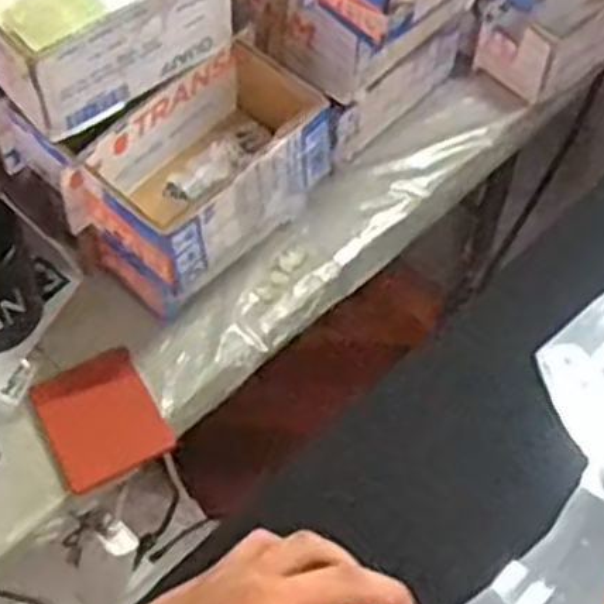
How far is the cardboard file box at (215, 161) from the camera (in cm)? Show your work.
Endpoints: (100, 264), (313, 89)
Physical span ≈ 19.0 cm
Apparent span = √((313 - 100)² + (264 - 89)²) = 276 px
Focal length ≈ 1030 px
Distance = focal length · physical span / apparent span = 1030 · 19.0 / 276 = 70.9 cm
